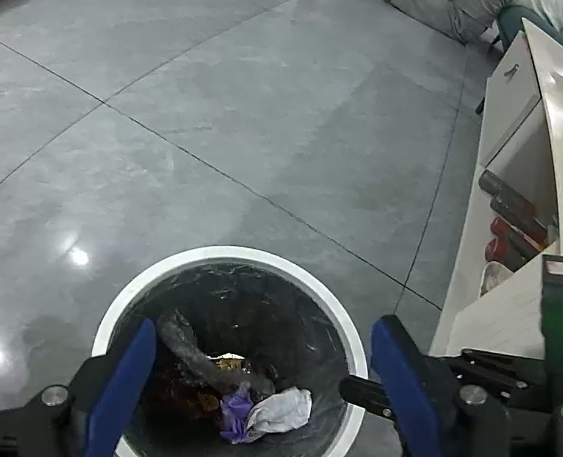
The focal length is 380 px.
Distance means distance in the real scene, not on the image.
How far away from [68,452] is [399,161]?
0.938 m

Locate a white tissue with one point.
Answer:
(284, 410)

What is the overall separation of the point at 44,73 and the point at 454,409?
108.7 cm

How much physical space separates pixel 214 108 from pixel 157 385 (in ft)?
2.130

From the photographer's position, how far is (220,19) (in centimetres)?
111.8

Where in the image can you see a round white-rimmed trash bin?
(123, 316)

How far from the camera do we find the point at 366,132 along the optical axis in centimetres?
93.5

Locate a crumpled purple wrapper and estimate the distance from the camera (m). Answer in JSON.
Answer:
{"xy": [236, 410], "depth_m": 0.397}

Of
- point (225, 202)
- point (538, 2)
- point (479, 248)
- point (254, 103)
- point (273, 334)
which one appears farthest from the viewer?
point (538, 2)

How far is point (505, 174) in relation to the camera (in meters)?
0.706

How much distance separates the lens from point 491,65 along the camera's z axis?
1.556 meters

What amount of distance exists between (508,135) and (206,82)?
743 millimetres

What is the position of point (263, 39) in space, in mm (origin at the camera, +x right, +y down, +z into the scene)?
(-53, -606, 1095)

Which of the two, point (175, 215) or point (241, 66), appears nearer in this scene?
point (175, 215)

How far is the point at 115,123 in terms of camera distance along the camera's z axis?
2.476ft

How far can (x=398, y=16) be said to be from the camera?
155.6 centimetres

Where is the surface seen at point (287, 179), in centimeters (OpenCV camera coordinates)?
(1.4, -10.3, 78.0)

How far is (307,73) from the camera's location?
1.032m

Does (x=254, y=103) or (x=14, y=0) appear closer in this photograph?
(x=254, y=103)

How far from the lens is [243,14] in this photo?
1175 mm
